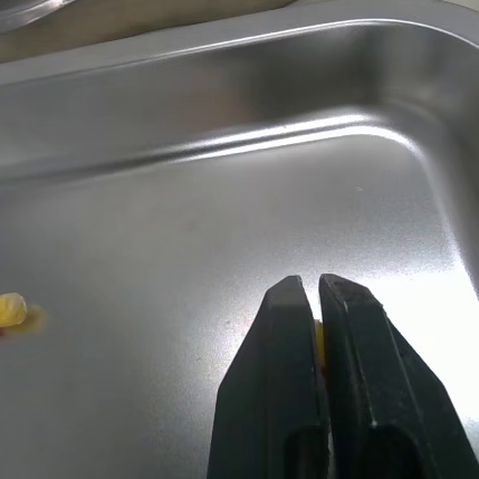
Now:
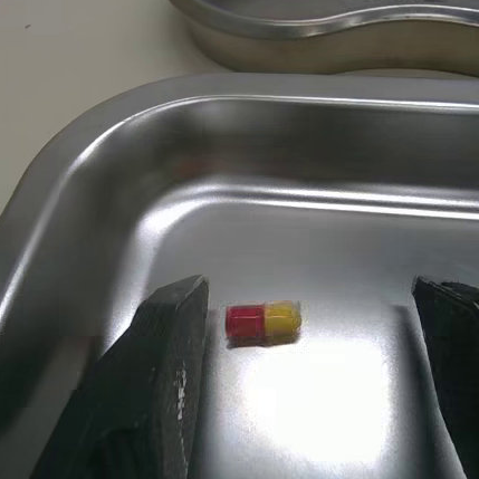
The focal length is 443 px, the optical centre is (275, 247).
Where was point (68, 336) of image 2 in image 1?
out of view
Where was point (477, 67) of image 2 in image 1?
[213, 13]
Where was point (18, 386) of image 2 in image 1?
out of view
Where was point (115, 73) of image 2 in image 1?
out of view
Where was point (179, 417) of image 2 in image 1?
out of view
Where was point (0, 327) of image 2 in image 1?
out of view
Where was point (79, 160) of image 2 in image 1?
out of view
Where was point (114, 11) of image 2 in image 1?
out of view
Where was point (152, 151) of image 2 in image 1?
out of view
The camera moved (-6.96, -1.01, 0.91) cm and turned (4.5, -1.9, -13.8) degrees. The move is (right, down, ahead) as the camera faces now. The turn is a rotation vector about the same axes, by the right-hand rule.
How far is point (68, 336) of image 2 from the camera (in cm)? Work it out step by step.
Match in image 1: out of view, so can't triangulate
Depth by eye ≈ 10.4 cm
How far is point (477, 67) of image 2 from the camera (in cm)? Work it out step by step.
Match in image 1: (213, 13)
Lens distortion: small
Corrected for the turn = (213, 13) rotated by (-4.5, 1.9, 13.8) degrees = (281, 50)
Disparity in x = 281 - 477 = -196 px
Pixels from centre = 281 - 275 = 6 px
Depth = (focal length · move right - pixels from centre · move ahead) / disparity = (443 · (-6.96) - 6 · 0.91) / (-196) = (-3083.28 - 5.46) / (-196) = -3088.74 / (-196) = 15.8 cm
